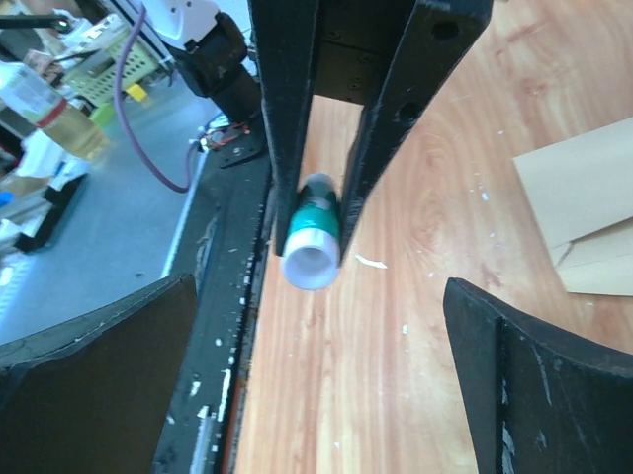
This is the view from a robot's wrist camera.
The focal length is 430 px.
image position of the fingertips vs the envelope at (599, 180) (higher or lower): Lower.
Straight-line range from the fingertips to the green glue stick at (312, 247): 1.5 centimeters.
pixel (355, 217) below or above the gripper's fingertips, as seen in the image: Above.
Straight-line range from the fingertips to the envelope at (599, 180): 24.9 centimeters.
